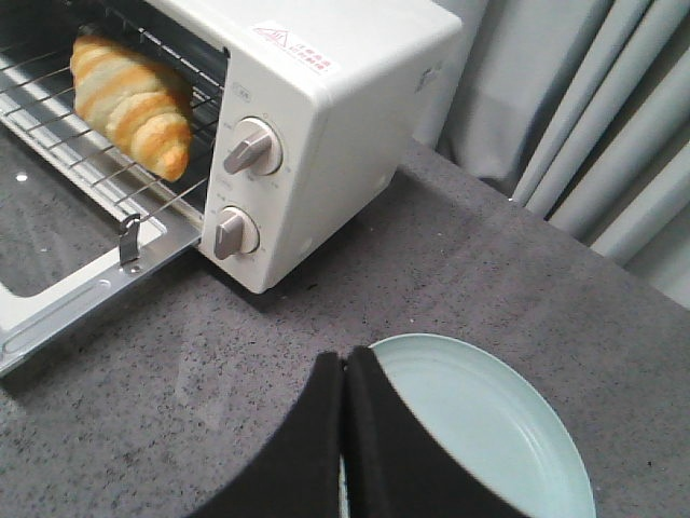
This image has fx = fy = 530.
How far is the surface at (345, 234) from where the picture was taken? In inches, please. 20.5
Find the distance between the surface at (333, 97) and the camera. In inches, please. 11.5
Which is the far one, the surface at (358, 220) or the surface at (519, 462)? surface at (358, 220)
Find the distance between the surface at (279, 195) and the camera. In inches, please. 13.0
